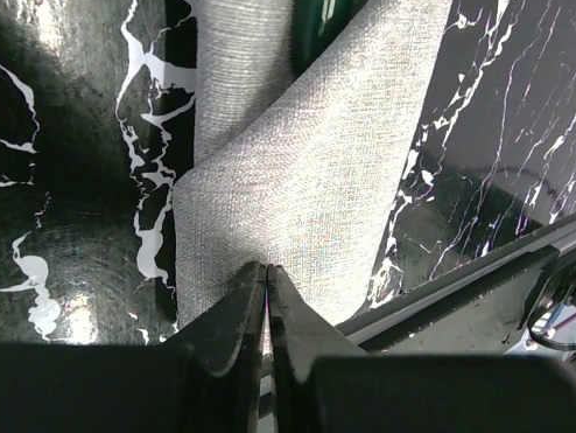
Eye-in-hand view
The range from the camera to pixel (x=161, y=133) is 12.4 cm.
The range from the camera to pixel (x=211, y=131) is 11.5 cm.
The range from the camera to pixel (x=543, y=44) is 23.3 cm.
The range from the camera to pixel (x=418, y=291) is 29.8 cm.
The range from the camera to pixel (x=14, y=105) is 9.8 cm.
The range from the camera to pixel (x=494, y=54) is 20.9 cm.
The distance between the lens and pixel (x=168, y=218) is 13.9 cm.
